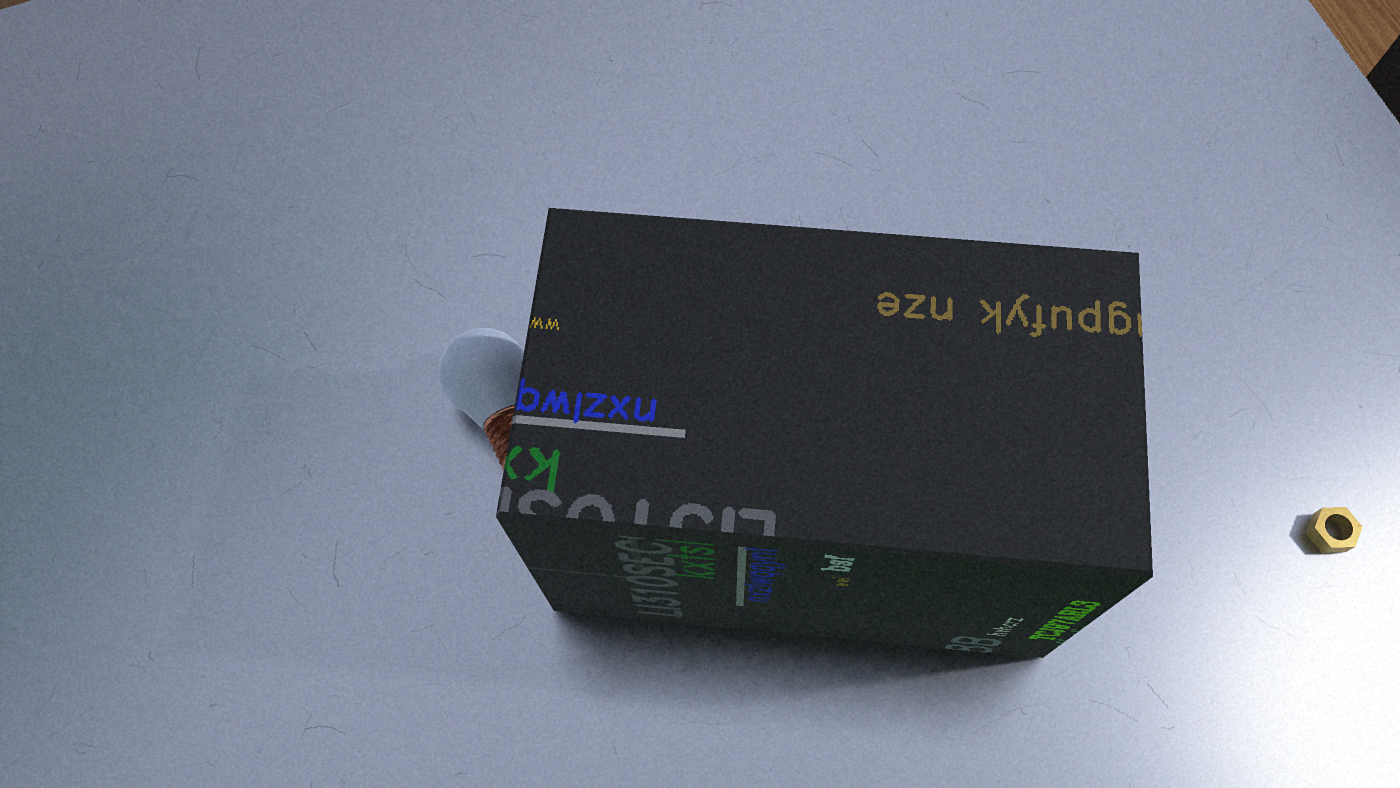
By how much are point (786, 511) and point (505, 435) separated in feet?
0.312

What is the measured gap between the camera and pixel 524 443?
213 mm

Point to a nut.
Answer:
(1342,521)

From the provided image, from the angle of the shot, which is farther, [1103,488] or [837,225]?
[837,225]

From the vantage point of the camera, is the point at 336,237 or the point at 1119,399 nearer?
the point at 1119,399

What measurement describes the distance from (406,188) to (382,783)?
0.505ft

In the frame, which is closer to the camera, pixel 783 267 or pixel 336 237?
pixel 783 267

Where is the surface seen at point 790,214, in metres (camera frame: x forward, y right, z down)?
(0.320, 0.024, -0.048)

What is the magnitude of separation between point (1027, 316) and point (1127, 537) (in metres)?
0.044

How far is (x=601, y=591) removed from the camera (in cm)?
25.5

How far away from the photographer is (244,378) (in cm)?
30.5

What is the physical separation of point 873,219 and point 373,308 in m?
0.133

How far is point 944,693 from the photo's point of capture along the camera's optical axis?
27.1cm

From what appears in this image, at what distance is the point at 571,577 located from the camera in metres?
0.246

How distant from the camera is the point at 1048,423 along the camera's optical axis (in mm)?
212

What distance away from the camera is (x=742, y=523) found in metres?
0.207

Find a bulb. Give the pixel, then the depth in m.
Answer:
[484, 381], 0.282 m

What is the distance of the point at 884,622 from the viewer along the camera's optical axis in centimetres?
25.5

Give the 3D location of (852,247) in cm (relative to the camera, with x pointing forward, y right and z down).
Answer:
(22.7, 2.9, -2.8)
